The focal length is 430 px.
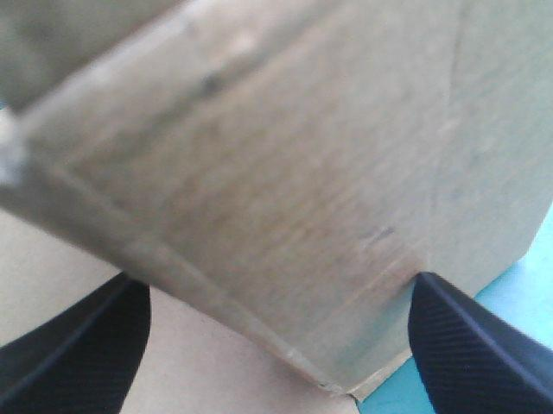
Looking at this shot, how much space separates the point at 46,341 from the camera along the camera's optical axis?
8.0cm

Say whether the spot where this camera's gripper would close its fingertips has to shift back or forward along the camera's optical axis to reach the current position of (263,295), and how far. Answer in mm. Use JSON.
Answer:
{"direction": "back", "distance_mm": 34}

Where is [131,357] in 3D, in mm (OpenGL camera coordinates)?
(-36, -43, -109)

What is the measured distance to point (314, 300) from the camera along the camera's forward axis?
4.02 inches

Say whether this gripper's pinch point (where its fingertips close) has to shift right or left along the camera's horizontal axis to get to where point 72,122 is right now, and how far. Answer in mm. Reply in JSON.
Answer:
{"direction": "left", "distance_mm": 26}

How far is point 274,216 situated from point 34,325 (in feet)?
0.81

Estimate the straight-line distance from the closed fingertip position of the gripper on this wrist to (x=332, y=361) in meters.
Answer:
0.03

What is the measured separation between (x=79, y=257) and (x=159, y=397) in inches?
4.16

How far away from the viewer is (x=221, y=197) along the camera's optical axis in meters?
0.07

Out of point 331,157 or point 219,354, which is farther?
point 219,354

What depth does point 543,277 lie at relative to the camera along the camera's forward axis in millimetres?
183

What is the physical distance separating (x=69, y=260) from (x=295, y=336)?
0.21m

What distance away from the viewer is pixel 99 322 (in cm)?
9.1

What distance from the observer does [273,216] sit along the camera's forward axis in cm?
7.4

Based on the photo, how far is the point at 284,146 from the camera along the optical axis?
65mm

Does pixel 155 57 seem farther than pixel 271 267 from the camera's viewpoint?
No

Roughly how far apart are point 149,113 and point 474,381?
0.08m

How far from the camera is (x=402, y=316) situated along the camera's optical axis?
142 mm

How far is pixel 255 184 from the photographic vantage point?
0.07 meters

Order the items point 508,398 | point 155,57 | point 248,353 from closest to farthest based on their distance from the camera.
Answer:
point 155,57, point 508,398, point 248,353

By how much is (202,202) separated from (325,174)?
22mm

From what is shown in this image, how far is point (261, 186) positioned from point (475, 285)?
0.13m

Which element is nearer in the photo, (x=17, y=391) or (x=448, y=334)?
(x=17, y=391)

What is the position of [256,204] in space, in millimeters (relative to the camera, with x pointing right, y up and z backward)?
(-3, -3, -70)

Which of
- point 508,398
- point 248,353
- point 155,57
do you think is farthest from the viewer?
point 248,353

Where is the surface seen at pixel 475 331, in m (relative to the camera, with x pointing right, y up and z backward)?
(0.041, -0.030, -0.088)

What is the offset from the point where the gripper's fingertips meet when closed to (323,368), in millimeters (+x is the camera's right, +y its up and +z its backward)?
(14, -25, -13)
